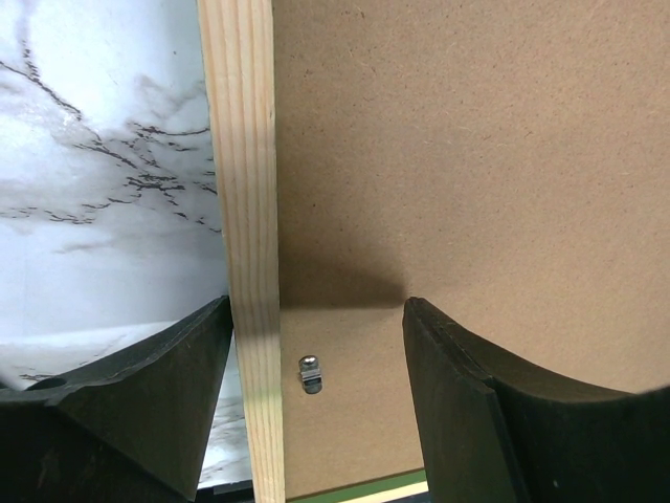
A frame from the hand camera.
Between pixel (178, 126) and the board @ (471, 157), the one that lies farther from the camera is the board @ (471, 157).
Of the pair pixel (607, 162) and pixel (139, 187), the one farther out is pixel (607, 162).
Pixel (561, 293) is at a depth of 18.0 cm.
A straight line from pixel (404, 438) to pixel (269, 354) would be 11.5 cm long.
